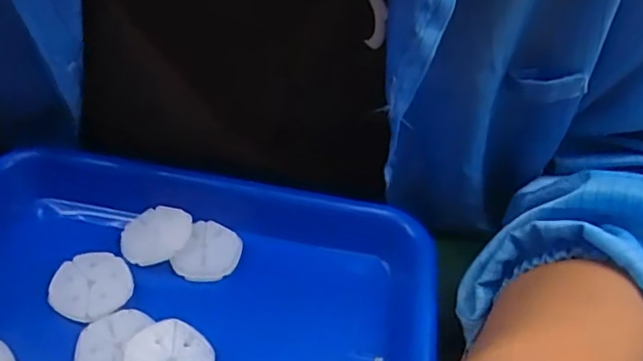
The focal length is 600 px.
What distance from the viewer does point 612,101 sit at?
27.1 centimetres

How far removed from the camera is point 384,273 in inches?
12.74

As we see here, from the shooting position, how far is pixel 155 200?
350mm

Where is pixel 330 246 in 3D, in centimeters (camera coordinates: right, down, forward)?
(0.5, 3.7, 34.2)

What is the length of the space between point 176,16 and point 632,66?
0.697ft

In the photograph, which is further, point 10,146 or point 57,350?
point 10,146

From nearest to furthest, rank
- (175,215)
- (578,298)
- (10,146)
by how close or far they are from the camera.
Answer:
(578,298) < (175,215) < (10,146)

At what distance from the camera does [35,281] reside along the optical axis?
322mm

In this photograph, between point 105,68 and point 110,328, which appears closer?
point 110,328

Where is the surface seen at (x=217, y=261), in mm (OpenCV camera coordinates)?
(-55, 43, 318)

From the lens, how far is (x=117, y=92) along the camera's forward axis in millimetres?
317

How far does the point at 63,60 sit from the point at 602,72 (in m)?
0.25

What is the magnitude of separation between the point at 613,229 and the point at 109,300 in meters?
0.23

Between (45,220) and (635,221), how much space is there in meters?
0.30

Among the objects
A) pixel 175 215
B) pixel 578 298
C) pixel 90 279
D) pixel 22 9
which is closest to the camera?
pixel 578 298

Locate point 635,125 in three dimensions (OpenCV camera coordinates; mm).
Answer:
(145, -25, 277)

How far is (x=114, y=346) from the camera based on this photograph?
0.27m

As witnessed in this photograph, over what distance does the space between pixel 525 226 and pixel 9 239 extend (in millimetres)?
263

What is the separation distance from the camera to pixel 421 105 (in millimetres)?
272

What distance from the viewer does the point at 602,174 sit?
258 millimetres

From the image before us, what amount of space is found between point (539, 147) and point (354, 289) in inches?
4.78

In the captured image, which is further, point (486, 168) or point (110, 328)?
point (486, 168)

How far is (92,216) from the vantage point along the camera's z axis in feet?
1.17
